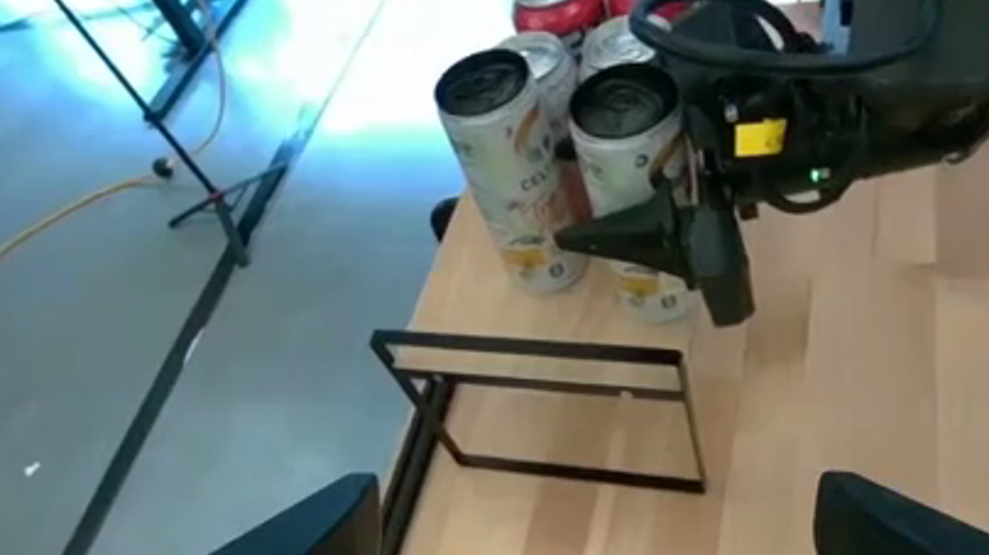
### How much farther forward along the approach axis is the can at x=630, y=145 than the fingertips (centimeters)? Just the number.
32.5

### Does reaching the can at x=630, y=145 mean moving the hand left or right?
right

